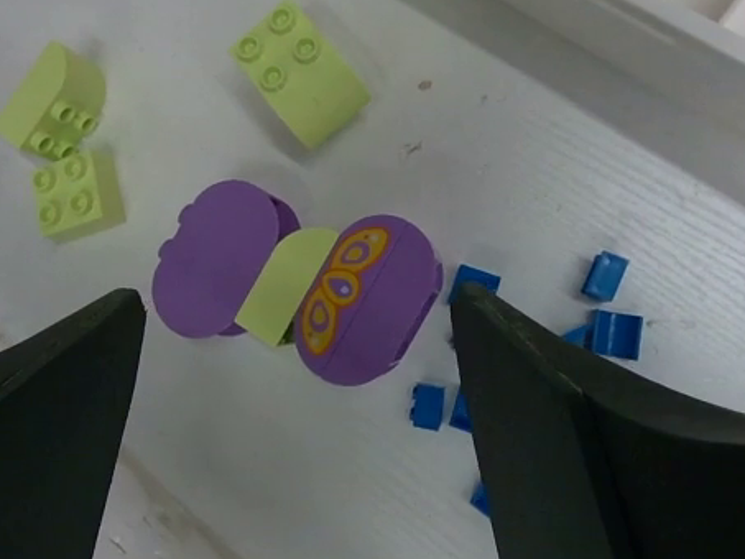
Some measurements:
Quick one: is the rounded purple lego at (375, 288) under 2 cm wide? No.
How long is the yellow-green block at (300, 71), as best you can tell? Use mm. Around 50 mm.
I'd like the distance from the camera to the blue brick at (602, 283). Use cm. Around 22.5 cm.
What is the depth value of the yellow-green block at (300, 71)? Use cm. Around 23.8 cm.
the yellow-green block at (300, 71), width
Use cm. Around 3.1 cm.
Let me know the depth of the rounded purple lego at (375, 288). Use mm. Around 226 mm.
